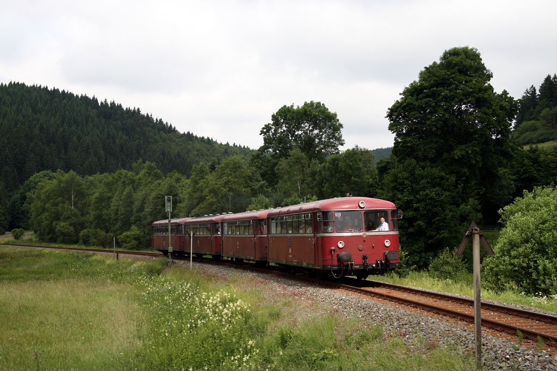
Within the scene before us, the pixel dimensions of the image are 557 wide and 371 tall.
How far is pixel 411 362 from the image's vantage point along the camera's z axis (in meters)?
8.94

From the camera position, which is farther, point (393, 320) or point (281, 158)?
point (281, 158)

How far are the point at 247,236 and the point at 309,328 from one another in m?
18.3

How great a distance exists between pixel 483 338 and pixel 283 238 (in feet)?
48.1

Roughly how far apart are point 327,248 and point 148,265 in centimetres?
1663

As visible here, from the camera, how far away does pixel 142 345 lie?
14188mm

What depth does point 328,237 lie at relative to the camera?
62.9 ft

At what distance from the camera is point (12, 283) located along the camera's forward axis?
31625 mm

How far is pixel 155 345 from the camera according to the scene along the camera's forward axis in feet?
45.3

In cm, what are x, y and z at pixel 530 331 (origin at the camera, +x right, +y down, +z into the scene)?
(449, 260, 979)

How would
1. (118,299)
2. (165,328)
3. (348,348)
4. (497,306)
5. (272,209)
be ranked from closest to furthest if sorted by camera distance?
1. (348,348)
2. (497,306)
3. (165,328)
4. (118,299)
5. (272,209)

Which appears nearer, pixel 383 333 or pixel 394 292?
pixel 383 333

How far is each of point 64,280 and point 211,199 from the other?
29785mm

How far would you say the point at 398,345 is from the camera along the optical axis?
10.1 m

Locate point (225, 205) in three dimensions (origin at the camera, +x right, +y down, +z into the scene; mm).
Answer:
(-5984, 2240, 62031)

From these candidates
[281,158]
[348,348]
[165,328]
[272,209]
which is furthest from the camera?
[281,158]

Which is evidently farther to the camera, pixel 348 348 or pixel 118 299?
pixel 118 299

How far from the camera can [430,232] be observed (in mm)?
36969

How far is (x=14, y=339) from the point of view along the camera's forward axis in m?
16.2

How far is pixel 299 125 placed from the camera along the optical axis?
247 feet

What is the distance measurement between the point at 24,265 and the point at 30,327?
32.1 meters

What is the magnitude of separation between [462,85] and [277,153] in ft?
129

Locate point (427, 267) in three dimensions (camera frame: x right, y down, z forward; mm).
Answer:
(10202, 5631, 37562)
